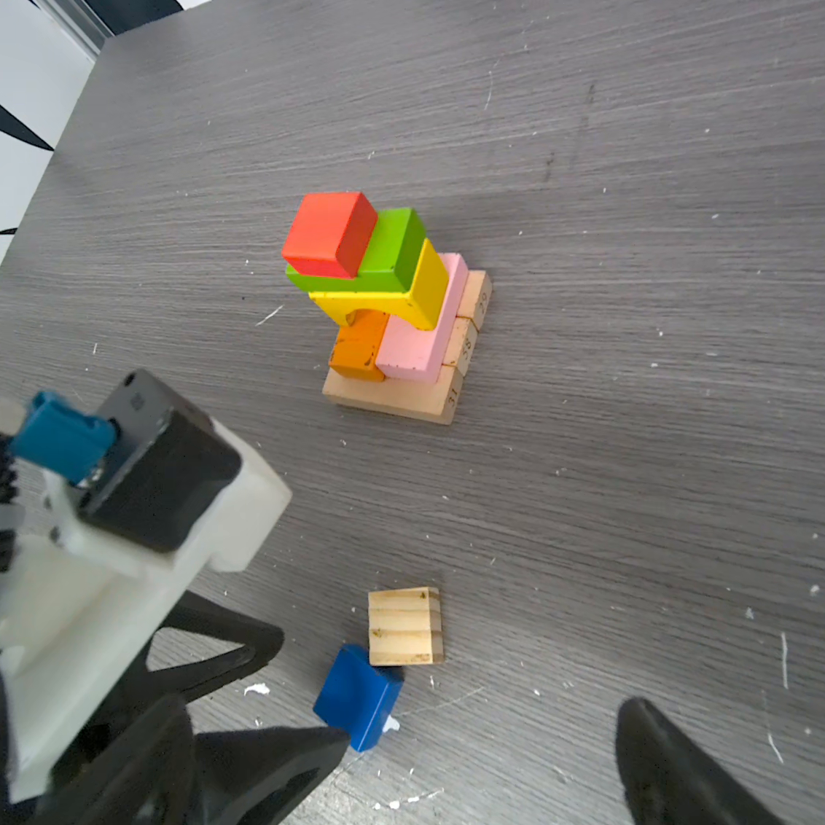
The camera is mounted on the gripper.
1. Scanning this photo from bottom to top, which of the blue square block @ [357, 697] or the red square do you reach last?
the red square
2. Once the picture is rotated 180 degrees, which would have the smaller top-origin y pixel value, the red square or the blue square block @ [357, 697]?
the blue square block
